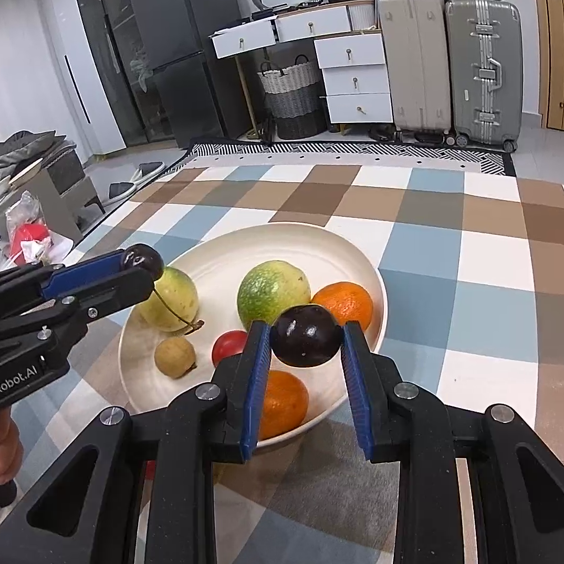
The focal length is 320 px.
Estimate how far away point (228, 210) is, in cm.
38.0
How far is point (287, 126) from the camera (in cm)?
176.8
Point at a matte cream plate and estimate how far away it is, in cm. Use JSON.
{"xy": [217, 264], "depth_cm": 28.3}
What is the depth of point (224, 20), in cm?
164.8
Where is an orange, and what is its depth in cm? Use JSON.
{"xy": [346, 300], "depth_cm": 18.7}
